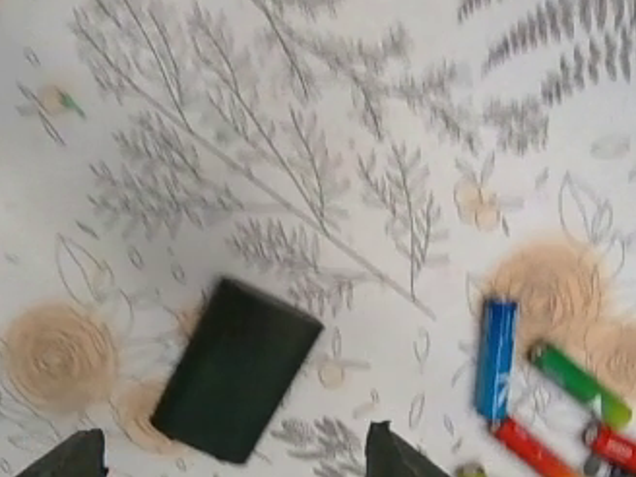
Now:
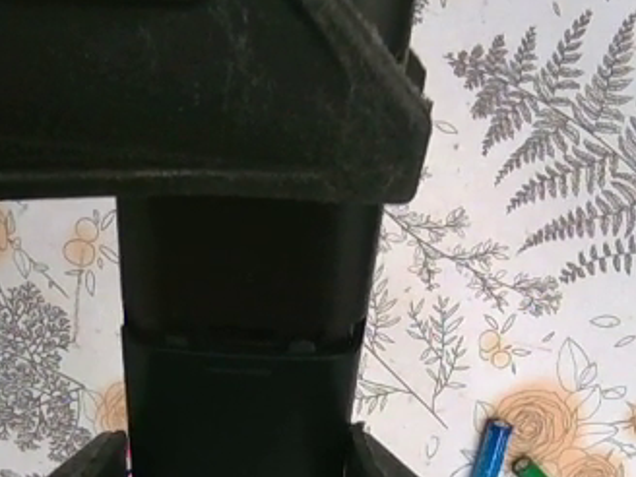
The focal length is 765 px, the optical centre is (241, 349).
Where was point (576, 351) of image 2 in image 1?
[581, 193]
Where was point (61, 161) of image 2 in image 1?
moved
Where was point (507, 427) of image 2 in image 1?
[510, 304]
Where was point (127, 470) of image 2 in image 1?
on the gripper
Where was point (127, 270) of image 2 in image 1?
moved
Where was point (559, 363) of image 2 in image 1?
[562, 211]
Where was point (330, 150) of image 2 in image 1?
moved
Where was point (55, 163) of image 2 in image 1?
moved
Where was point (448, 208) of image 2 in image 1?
[383, 27]
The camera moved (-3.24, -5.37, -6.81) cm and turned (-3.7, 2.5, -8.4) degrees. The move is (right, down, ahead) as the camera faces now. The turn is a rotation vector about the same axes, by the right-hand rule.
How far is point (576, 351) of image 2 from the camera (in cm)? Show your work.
In image 1: (581, 193)
Lens distortion: small
Without the rotation = (581, 193) rotated by (3.7, -2.5, 8.4) degrees = (568, 193)
Disparity in y = 193 - 351 = -158 px
Pixels from centre = 193 - 349 = -156 px
Depth = (focal length · move down - pixels from centre · move ahead) / disparity = (765 · (-5.37) - (-156) · (-6.81)) / (-158) = (-4108.05 - 1062.36) / (-158) = -5170.41 / (-158) = 32.7 cm
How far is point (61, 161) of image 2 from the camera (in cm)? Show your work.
In image 1: it moved, so can't triangulate
Estimated depth ≈ 9.1 cm
